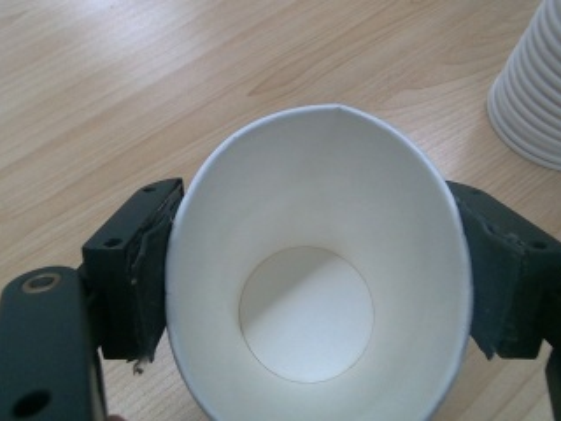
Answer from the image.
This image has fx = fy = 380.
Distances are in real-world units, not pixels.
Going straight from pixel column 146, row 293 to pixel column 99, row 109 covers 18.6 centimeters.
The depth at pixel column 146, row 214 is 8.2 centimeters.
Out of pixel column 146, row 293 and pixel column 367, row 53, closest to the camera is pixel column 146, row 293.
In terms of distance to the camera, between pixel column 99, row 109 and pixel column 200, row 395 the larger belongs to pixel column 99, row 109.
The vector from pixel column 367, row 53 to pixel column 444, row 255 has a length of 17.2 centimeters.
From where the picture was taken, pixel column 444, row 255 is about 9.1 centimeters away.
Measured from the camera, pixel column 518, row 156 is 18.8 centimeters away.
